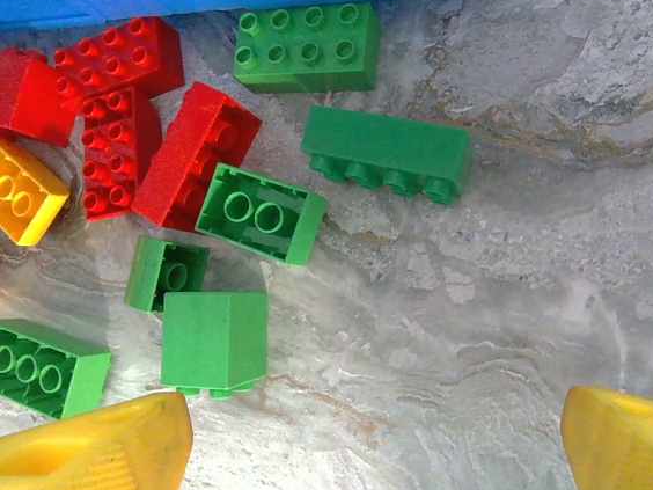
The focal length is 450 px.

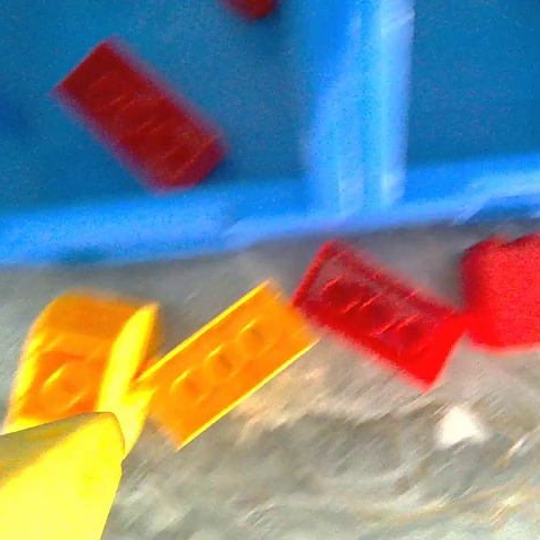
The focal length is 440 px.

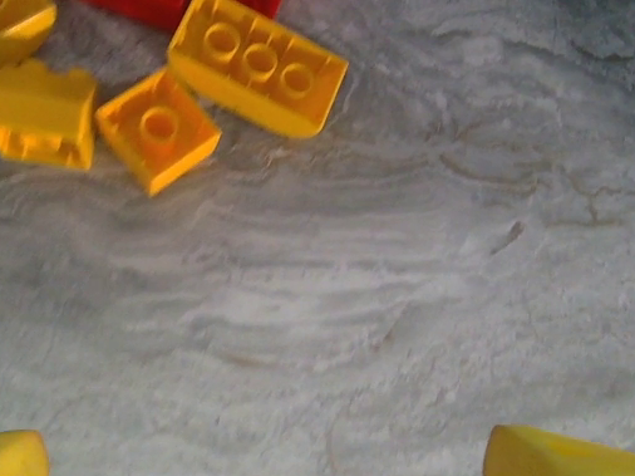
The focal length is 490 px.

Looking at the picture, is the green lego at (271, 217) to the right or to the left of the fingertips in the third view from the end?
Left.
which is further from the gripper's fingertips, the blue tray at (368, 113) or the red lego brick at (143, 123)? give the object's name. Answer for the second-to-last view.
The red lego brick.
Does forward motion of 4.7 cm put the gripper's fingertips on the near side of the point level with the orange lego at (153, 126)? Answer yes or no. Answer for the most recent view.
Yes.
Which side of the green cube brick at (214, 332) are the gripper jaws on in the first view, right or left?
Right.
